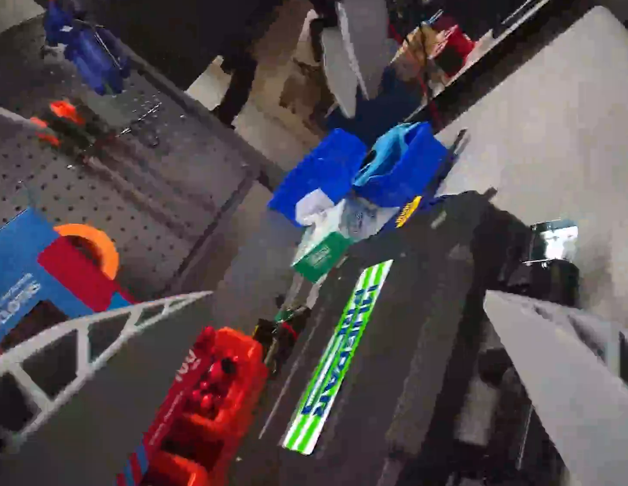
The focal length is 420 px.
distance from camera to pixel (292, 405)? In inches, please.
13.0 in
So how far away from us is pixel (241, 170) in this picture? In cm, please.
83.6 cm
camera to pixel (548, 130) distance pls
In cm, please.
45.9 cm
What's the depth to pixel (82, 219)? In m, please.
0.615 m
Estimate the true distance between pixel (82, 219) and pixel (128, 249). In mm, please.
80 mm
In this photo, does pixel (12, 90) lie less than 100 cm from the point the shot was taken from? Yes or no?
Yes
